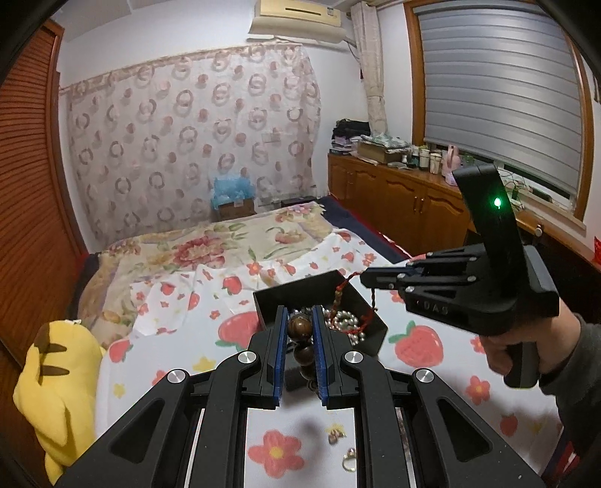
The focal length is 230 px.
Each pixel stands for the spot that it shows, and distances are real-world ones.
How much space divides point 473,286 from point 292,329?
0.120 metres

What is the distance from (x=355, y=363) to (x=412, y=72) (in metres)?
2.199

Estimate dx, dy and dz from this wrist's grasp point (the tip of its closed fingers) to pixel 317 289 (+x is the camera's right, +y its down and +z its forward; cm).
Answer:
(2.6, 1.6, 20.6)

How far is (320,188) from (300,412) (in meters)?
2.290

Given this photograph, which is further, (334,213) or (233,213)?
(233,213)

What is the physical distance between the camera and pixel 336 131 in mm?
2021

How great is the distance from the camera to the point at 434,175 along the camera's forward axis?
1420 millimetres

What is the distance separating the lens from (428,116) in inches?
57.81

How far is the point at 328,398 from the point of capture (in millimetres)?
67

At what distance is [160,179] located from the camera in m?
1.616

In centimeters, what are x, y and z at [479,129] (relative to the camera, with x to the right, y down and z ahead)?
(128.3, -90.0, 108.5)

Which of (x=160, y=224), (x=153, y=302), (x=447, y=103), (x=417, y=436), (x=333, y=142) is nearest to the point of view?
(x=417, y=436)

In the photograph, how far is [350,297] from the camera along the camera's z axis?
12.34 inches

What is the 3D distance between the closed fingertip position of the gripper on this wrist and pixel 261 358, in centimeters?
5.1

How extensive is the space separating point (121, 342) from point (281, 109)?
6.787ft

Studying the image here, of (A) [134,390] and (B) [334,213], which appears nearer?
(A) [134,390]

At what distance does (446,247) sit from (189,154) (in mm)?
2052

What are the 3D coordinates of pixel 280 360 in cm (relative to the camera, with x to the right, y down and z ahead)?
(-0.7, 3.9, 8.0)

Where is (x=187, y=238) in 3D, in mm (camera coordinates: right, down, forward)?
(-629, -95, 1178)

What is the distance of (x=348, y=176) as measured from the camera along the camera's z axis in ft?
6.630

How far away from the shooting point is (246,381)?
0.233ft

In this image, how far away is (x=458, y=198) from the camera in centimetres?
108.6

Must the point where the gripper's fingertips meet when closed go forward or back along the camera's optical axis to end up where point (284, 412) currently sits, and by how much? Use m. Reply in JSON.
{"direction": "forward", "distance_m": 0.083}

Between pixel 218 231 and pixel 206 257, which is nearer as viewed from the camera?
pixel 206 257

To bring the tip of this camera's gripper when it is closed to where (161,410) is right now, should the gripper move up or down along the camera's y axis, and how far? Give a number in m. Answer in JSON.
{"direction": "down", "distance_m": 0.017}

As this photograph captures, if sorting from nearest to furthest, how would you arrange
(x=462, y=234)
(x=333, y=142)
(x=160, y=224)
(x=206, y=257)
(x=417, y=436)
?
(x=417, y=436)
(x=206, y=257)
(x=462, y=234)
(x=160, y=224)
(x=333, y=142)

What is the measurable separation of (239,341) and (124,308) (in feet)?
2.252
